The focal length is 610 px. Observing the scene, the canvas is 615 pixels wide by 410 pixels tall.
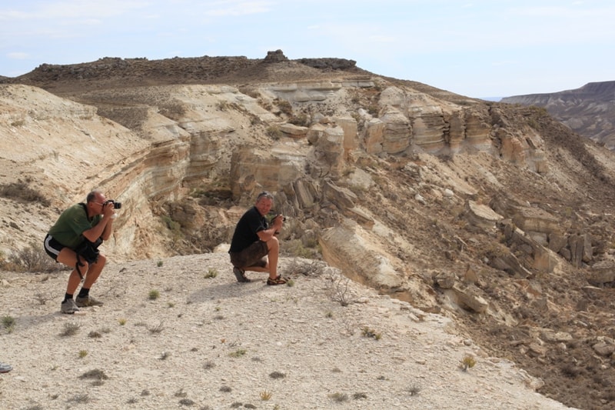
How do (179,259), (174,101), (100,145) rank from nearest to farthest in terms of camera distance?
1. (179,259)
2. (100,145)
3. (174,101)

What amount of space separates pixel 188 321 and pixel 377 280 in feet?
18.4

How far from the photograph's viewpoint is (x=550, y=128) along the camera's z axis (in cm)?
3350

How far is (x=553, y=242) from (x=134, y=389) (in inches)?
661

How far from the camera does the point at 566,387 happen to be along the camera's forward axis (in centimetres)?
727

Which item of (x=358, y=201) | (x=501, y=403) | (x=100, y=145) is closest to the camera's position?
(x=501, y=403)

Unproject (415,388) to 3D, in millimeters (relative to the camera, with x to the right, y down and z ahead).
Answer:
(970, 1649, 5492)

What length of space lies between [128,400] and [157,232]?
1076 centimetres

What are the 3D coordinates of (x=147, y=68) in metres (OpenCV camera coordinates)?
(-8.49, -7.25, 32.41)

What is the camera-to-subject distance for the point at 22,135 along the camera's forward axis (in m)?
12.6

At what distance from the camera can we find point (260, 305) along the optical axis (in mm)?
7246

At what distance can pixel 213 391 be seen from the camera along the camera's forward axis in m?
5.28

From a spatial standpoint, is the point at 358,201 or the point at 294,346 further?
the point at 358,201

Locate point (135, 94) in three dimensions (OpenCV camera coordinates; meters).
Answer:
(-6.37, -4.11, 22.69)

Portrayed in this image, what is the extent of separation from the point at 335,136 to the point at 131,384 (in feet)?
49.8

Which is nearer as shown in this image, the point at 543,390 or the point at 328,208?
the point at 543,390

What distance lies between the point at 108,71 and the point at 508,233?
2266cm

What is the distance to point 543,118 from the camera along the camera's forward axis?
112ft

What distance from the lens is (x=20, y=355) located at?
5.73m

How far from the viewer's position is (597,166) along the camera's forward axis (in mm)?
31594

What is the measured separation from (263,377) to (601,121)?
81933 millimetres

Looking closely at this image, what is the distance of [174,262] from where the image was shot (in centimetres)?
874

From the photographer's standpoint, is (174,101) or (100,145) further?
(174,101)
